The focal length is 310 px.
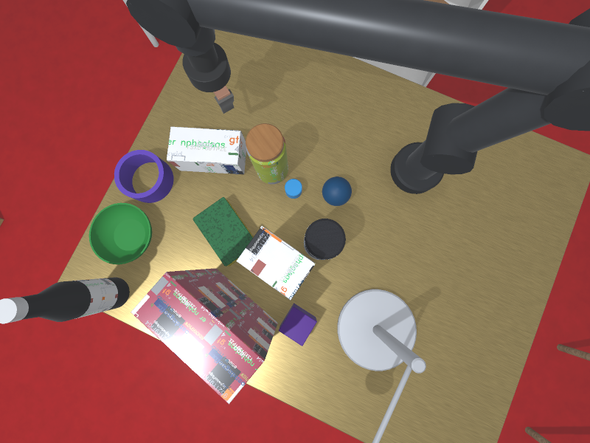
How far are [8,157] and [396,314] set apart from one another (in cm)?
190.9

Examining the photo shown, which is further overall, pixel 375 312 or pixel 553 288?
pixel 553 288

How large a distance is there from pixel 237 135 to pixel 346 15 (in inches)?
12.96

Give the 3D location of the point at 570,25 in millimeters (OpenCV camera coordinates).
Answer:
(235, -167, 268)

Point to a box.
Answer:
(207, 150)

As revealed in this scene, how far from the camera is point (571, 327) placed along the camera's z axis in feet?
4.584

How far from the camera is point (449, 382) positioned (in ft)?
1.922

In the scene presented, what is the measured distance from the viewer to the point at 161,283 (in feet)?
1.259

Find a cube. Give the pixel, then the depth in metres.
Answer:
(298, 324), 0.555 metres

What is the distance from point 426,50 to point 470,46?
3.6 cm

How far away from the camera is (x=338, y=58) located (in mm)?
672

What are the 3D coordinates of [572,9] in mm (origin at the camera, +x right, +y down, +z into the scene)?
(1406, -1074, 1594)

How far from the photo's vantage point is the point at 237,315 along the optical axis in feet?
1.475

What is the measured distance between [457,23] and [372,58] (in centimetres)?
7.8

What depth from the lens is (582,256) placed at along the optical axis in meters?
1.436

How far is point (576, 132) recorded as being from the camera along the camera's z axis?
59.50 inches

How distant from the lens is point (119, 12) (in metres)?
1.626

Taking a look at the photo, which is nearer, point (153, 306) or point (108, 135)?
point (153, 306)

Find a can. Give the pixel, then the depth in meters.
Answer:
(324, 239), 0.501 meters

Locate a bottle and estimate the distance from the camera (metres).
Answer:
[67, 300], 0.460 metres
